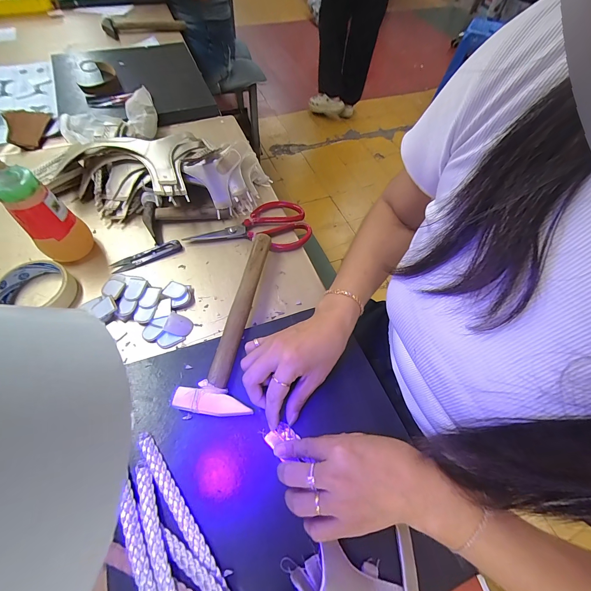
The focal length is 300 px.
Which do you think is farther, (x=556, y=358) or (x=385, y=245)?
(x=385, y=245)

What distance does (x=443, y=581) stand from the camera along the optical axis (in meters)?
0.271

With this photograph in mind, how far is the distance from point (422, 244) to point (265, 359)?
0.603 feet

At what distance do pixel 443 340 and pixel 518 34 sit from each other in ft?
0.677

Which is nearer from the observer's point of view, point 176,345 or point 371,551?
point 371,551

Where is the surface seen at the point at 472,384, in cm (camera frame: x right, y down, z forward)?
(12.9, 6.5, 21.6)

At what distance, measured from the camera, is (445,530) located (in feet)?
0.765

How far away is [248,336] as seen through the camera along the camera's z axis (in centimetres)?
37.0

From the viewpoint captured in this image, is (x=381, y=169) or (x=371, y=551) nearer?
(x=371, y=551)

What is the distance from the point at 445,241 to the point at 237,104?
5.272 feet

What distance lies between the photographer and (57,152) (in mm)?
552

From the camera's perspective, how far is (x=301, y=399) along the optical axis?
316 mm

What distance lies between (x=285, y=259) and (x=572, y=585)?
425 millimetres

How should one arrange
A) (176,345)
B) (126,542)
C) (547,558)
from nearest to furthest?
(547,558)
(126,542)
(176,345)

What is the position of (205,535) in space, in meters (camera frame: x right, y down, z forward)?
(-0.082, 0.218, 0.268)

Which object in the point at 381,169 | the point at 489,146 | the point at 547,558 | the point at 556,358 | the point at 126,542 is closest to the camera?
the point at 556,358

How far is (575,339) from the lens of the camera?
0.167 meters

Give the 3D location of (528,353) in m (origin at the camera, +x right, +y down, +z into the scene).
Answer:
(0.146, 0.037, 0.186)

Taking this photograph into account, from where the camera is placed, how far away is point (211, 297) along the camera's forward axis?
41.8 cm

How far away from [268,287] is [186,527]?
283mm

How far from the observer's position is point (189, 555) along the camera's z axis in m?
0.258

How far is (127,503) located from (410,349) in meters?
0.294

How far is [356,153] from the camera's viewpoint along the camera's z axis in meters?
1.717
